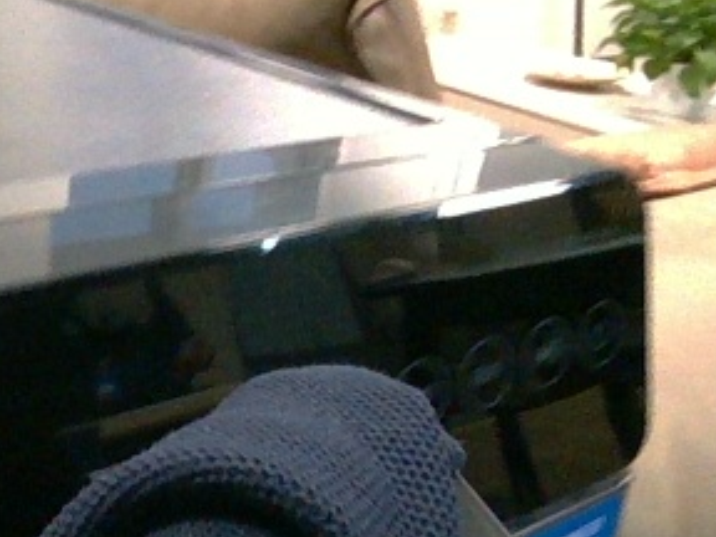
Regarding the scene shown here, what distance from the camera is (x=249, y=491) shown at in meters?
0.069

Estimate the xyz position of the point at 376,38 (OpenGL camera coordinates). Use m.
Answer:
(0.012, 0.167, -0.722)

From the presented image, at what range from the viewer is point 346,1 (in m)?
0.708

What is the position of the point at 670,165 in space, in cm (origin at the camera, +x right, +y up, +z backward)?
(32.3, 10.9, -108.6)

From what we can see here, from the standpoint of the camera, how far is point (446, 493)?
3.25 inches

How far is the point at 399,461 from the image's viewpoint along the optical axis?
7.9 centimetres

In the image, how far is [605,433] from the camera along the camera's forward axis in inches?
12.18

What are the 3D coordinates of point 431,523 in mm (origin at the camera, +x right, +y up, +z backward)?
(5, -19, -77)

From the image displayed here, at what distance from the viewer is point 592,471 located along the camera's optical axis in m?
0.309

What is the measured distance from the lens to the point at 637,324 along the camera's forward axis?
1.015 ft

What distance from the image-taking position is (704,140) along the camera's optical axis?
3.873 feet

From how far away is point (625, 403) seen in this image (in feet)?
1.027
